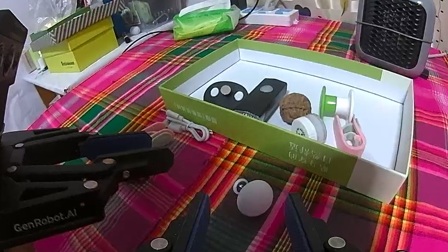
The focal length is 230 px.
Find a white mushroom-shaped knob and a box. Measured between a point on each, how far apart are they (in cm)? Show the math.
White mushroom-shaped knob: pixel (255, 198), depth ~ 14.3 cm
Box: pixel (374, 178), depth ~ 13.7 cm
Gap across the image ~ 8.1 cm
Depth gap = 14.3 - 13.7 = 0.6 cm
Distance = sqrt(gap across the image**2 + depth gap**2) = sqrt(8.1**2 + 0.6**2) = 8.1 cm
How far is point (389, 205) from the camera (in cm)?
14.3
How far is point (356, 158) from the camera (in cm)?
13.6
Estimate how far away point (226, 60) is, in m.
0.305
